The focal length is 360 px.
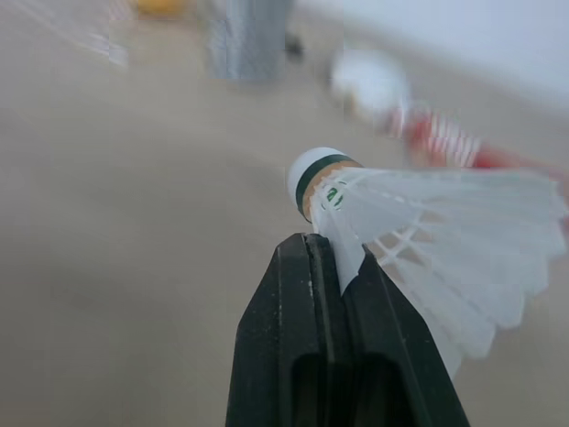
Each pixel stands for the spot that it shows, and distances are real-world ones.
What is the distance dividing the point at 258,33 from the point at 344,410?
25.5 centimetres

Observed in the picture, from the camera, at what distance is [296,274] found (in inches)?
2.72

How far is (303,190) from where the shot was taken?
10.8cm

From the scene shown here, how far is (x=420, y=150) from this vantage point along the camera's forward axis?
0.938 feet

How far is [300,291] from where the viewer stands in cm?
6.5

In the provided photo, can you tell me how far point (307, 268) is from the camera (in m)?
0.070

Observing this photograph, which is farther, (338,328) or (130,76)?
(130,76)

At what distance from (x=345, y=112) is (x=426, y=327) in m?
0.266

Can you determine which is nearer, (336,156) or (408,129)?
(336,156)

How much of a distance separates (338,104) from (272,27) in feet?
0.289

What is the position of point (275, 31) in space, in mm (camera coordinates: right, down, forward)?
(-6, -131, 256)

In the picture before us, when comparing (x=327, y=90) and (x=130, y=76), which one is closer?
(x=130, y=76)

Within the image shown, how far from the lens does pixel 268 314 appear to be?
0.064 meters

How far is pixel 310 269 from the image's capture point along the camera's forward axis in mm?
71

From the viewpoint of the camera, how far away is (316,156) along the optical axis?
0.112 meters

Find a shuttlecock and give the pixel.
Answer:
[422, 231]

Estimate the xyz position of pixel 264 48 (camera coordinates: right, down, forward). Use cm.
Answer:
(-1.5, -12.2, 26.3)

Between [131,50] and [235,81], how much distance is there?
0.083 meters
